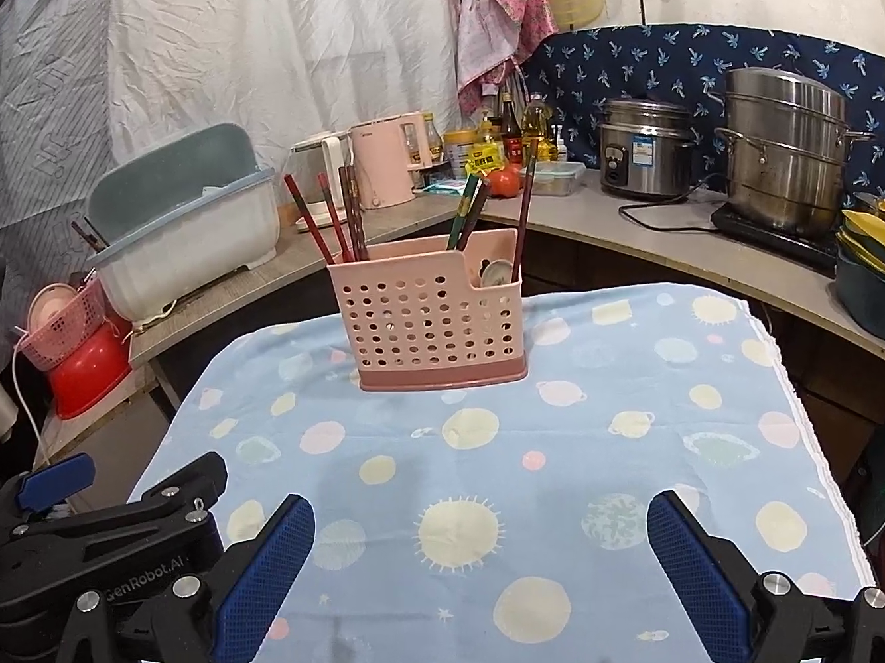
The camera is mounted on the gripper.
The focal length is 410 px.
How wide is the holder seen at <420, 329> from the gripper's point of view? 0.180 m.
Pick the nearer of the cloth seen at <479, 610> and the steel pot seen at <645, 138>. The cloth.
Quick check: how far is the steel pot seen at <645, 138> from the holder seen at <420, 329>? 0.784 m.
